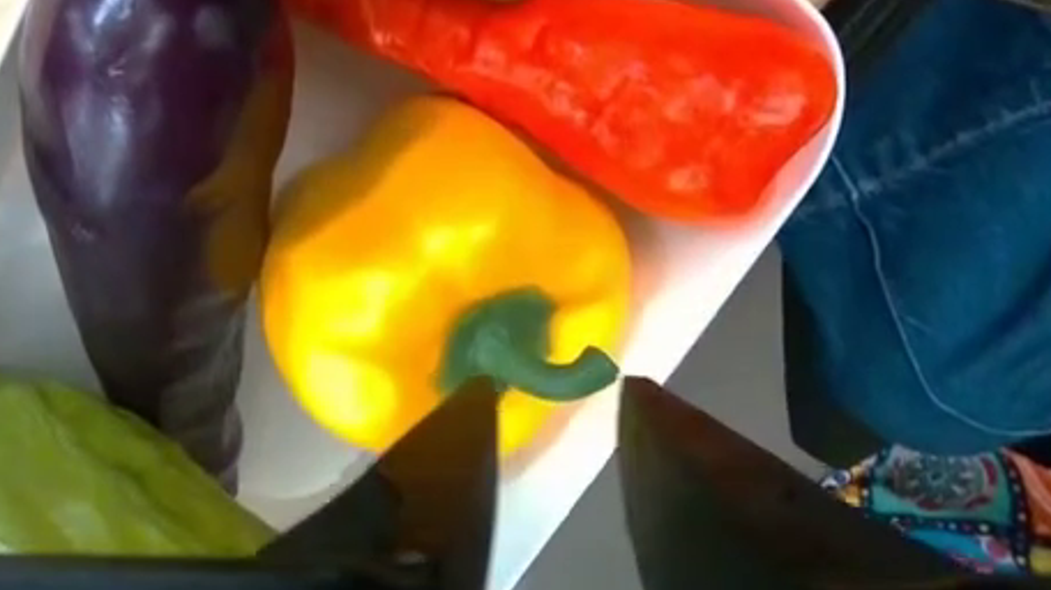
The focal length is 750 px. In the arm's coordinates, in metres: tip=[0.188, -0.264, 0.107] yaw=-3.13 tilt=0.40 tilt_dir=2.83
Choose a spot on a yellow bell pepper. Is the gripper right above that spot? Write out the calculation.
Yellow bell pepper: at (439, 273)
Where the gripper would land: (452, 305)
Error right in the picture: about -0.002 m
Error up in the picture: about 0.007 m
Picture right, in the arm's axes = (cos(yaw), sin(yaw)) = (cos(-3.13), sin(-3.13)) = (-1.000, -0.012)
Picture up, in the arm's axes = (-sin(yaw), cos(yaw)) = (0.012, -1.000)
Move = error right * picture right + error up * picture up = -0.002 * (-1.000, -0.012) + 0.007 * (0.012, -1.000) = (0.002, -0.007) m
New position = tip + move = (0.188, -0.264) + (0.002, -0.007) = (0.190, -0.271) m
Length of the move = sqrt(0.002^2 + (-0.007)^2) = 0.007 m
Lined up (within 0.02 m)? 0.007 < 0.02, so yes
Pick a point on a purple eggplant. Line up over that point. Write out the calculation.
Purple eggplant: at (155, 132)
Where the gripper would land: (452, 305)
Error right in the picture: about -0.046 m
Error up in the picture: about 0.036 m
Picture right, in the arm's axes = (cos(yaw), sin(yaw)) = (cos(-3.13), sin(-3.13)) = (-1.000, -0.012)
Picture up, in the arm's axes = (-sin(yaw), cos(yaw)) = (0.012, -1.000)
Move = error right * picture right + error up * picture up = -0.046 * (-1.000, -0.012) + 0.036 * (0.012, -1.000) = (0.046, -0.035) m
New position = tip + move = (0.188, -0.264) + (0.046, -0.035) = (0.234, -0.299) m
Length of the move = sqrt(0.046^2 + (-0.035)^2) = 0.058 m
Lined up before the move (within 0.02 m)? 0.058 >= 0.02, so no
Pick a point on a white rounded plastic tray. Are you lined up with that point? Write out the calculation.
White rounded plastic tray: at (715, 296)
Where the gripper would land: (452, 305)
Error right in the picture: about 0.057 m
Error up in the picture: about -0.007 m
Picture right, in the arm's axes = (cos(yaw), sin(yaw)) = (cos(-3.13), sin(-3.13)) = (-1.000, -0.012)
Picture up, in the arm's axes = (-sin(yaw), cos(yaw)) = (0.012, -1.000)
Move = error right * picture right + error up * picture up = 0.057 * (-1.000, -0.012) + (-0.007) * (0.012, -1.000) = (-0.057, 0.006) m
New position = tip + move = (0.188, -0.264) + (-0.057, 0.006) = (0.131, -0.258) m
Length of the move = sqrt((-0.057)^2 + 0.006^2) = 0.057 m
Lined up (within 0.02 m)? 0.057 >= 0.02, so no
